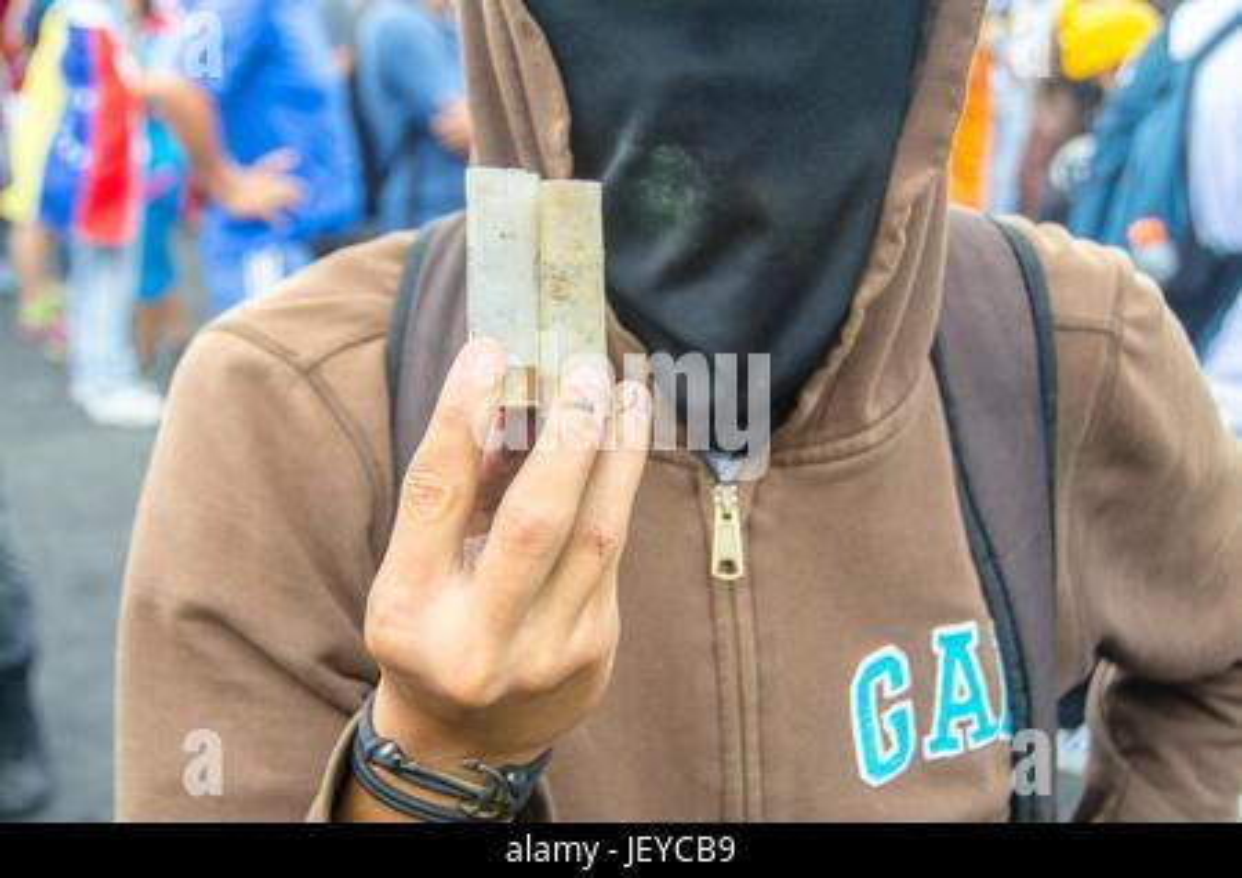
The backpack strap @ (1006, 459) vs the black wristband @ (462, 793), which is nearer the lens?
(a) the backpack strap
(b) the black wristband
(b) the black wristband
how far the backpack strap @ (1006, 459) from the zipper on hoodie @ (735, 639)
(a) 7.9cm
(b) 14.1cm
(b) 14.1cm
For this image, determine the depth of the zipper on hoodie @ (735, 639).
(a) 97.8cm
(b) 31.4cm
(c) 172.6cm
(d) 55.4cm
(a) 97.8cm
